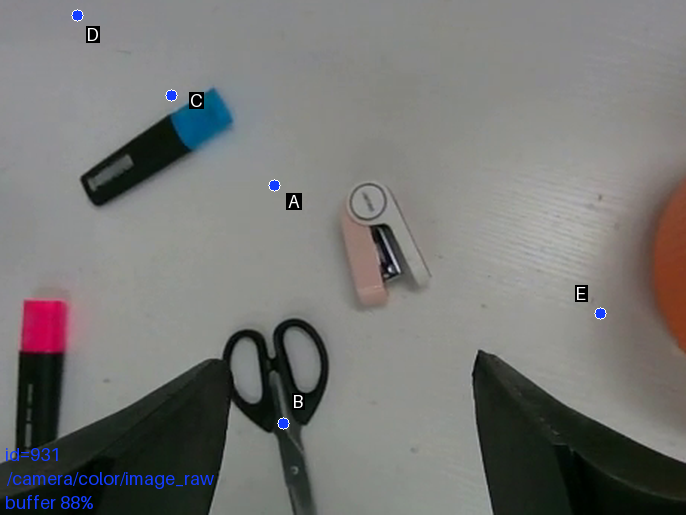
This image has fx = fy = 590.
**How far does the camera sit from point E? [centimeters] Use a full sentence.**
The depth of point E is 31.9 cm.

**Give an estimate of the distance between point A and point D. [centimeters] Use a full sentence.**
The straight-line distance between point A and point D is 18.8 cm.

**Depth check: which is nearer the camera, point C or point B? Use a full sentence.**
Checking point C against point B, the one with less depth is point B.

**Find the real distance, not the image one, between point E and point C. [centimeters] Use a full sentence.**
From point E to point C it is 29.7 cm.

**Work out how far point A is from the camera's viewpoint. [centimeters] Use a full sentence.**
The photo places point A at a depth of 36.9 cm.

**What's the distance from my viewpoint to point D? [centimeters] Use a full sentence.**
Point D lies at roughly 41.6 cm from the camera.

